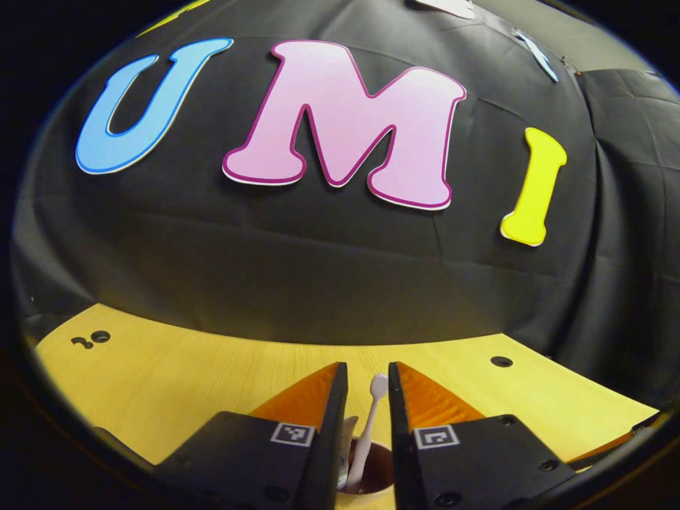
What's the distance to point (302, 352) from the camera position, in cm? 40.5 cm
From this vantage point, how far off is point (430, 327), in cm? 43.8 cm
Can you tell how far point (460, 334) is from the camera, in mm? 468 mm
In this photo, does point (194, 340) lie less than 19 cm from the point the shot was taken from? no
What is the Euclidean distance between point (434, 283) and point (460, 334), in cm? 19.0 cm
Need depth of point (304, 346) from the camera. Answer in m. 0.427 m
